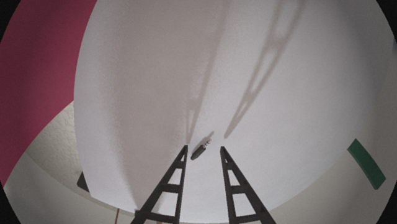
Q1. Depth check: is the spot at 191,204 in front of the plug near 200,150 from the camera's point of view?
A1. No.

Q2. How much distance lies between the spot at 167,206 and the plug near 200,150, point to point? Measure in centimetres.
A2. 23.9 centimetres.

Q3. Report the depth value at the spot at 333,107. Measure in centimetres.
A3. 13.5 centimetres.

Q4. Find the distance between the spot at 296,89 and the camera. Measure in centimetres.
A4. 11.4 centimetres.

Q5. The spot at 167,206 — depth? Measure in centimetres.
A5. 25.8 centimetres.

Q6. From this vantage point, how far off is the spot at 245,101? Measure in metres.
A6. 0.118 metres.

